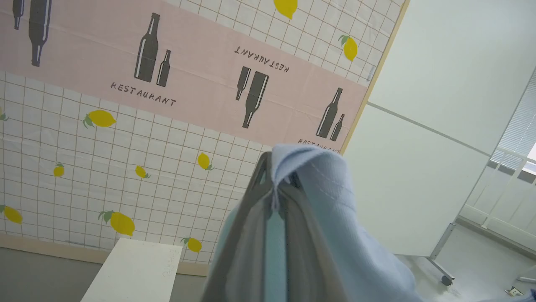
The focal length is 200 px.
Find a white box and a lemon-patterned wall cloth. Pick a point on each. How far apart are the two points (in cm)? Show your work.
White box: pixel (134, 272), depth: about 61.2 cm
Lemon-patterned wall cloth: pixel (126, 147), depth: about 61.7 cm
Difference across the image: about 39.0 cm
Depth difference = 61.7 - 61.2 = 0.5 cm
Distance = sqrt(difference across the image^2 + depth difference^2) = sqrt(39.0^2 + 0.5^2) = 39.0 cm
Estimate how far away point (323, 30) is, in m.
0.63
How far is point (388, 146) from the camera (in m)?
1.04
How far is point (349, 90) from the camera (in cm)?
71.5
